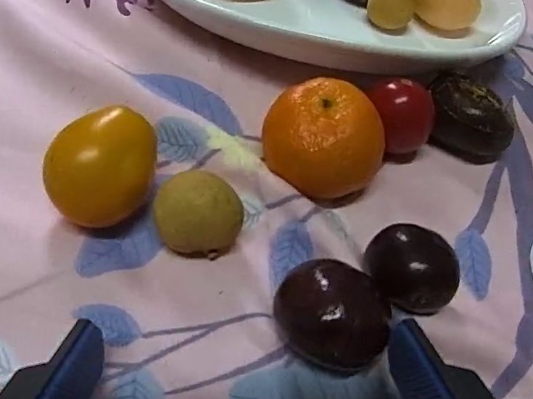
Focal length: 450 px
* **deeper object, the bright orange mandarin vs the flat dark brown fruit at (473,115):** the flat dark brown fruit
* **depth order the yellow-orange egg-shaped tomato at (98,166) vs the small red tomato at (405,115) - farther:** the small red tomato
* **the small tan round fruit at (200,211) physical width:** 3.0 centimeters
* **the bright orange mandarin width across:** 4.4 centimeters
